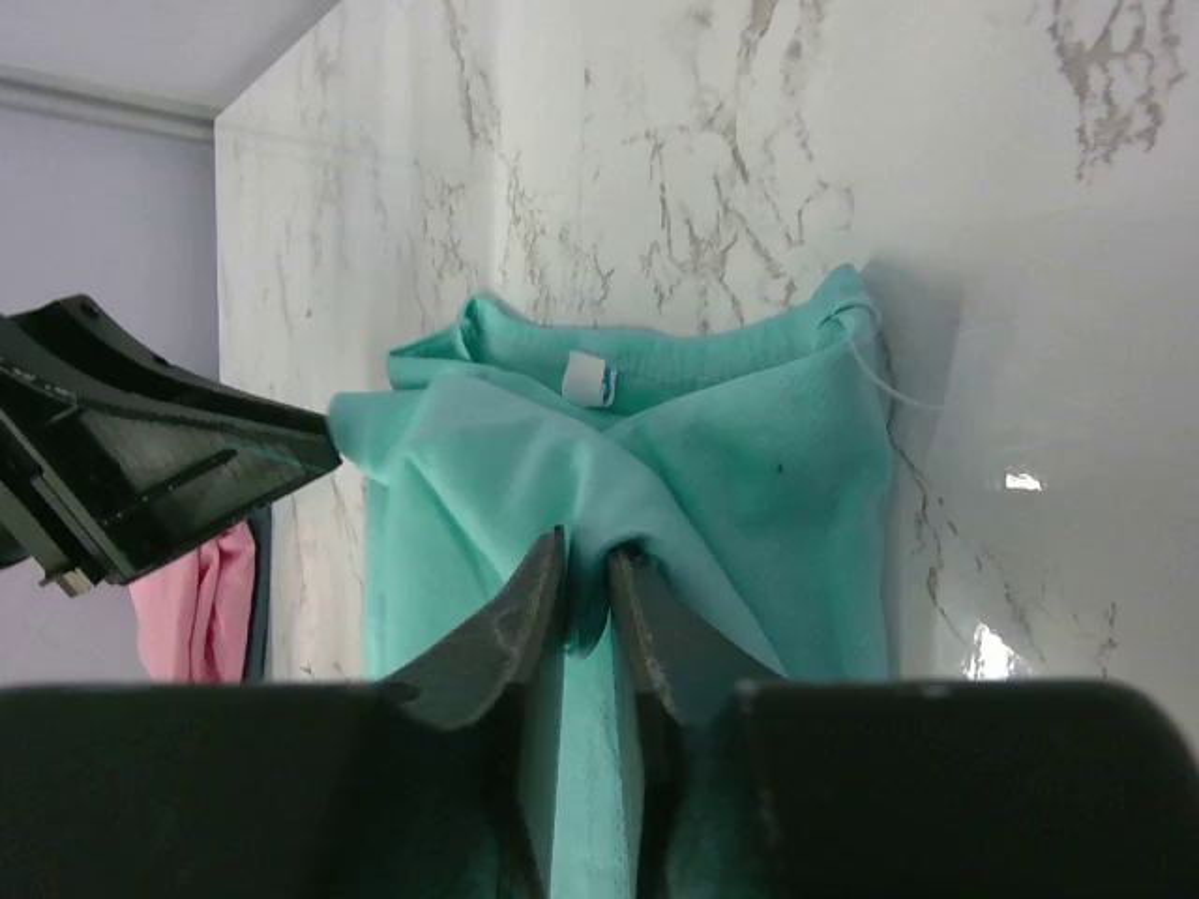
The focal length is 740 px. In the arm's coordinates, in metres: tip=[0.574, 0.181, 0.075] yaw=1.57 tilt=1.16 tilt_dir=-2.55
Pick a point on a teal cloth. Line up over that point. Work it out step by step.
Teal cloth: at (739, 454)
Going straight down, the gripper lands at: (586, 553)
Gap right in the picture ~ 0.011 m
Gap up in the picture ~ 0.020 m
Picture right, in the arm's axes = (cos(yaw), sin(yaw)) = (cos(1.57), sin(1.57)) = (0.001, 1.000)
Picture up, in the arm's axes = (-sin(yaw), cos(yaw)) = (-1.000, 0.001)
Move = gap right * picture right + gap up * picture up = 0.011 * (0.001, 1.000) + 0.020 * (-1.000, 0.001) = (-0.020, 0.011) m
Goal = tip + move = (0.574, 0.181) + (-0.020, 0.011) = (0.554, 0.192) m
Distance to move = sqrt((-0.020)**2 + 0.011**2) = 0.023 m
Lined up to begin with (within 0.02 m)? 0.023 >= 0.02, so no
